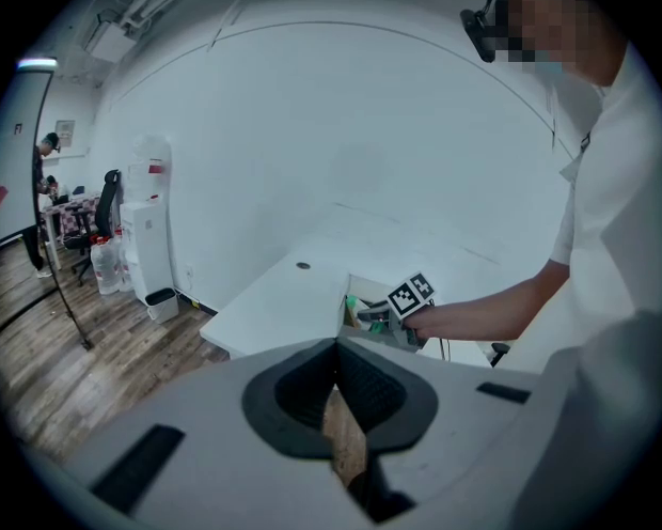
### In terms of distance from the camera, does the point at (346, 384) exceed the point at (277, 252)?
No.

### Range to the point at (456, 220)? No need to be exact.
Its depth is about 66 cm.

### Distance of the point at (387, 296) from the lens? No need to be exact.
Depth: 33 cm.

